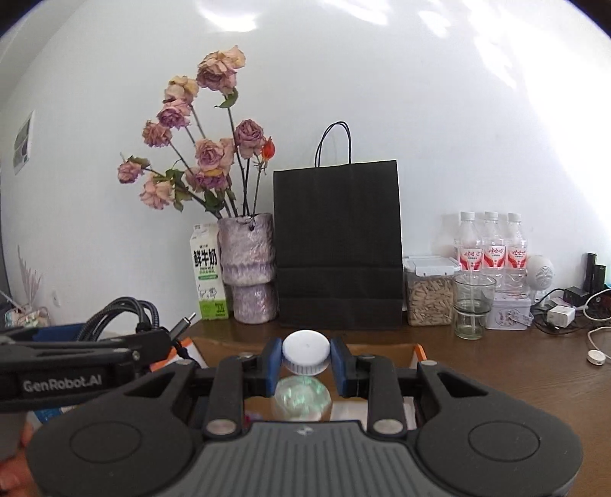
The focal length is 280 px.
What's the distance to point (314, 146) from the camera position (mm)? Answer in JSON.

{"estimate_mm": 608}

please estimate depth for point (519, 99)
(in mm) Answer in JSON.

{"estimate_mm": 443}

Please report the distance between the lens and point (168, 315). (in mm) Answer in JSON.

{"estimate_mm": 848}

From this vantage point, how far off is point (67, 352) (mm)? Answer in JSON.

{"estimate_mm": 95}

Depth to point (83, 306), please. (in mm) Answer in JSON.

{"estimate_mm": 999}

